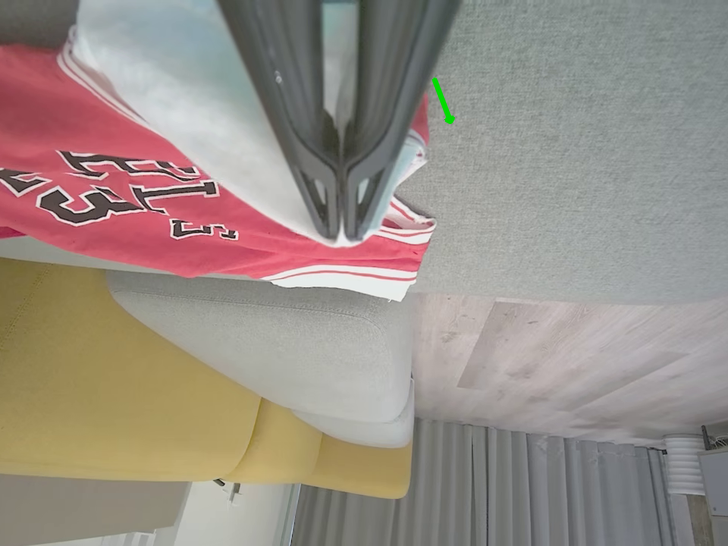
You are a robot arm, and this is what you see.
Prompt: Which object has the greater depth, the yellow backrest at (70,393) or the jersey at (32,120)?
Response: yellow backrest

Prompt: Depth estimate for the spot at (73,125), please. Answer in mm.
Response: 181

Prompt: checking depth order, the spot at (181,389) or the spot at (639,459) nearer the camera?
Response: spot at (181,389)

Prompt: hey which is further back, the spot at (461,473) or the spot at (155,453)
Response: spot at (461,473)

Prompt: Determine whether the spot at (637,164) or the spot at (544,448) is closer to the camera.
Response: spot at (637,164)

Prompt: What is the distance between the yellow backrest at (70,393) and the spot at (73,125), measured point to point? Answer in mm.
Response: 724

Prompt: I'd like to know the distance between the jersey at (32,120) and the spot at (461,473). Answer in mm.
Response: 3669

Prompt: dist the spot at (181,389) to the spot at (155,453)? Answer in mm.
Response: 169

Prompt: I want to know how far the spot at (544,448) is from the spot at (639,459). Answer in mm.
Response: 741

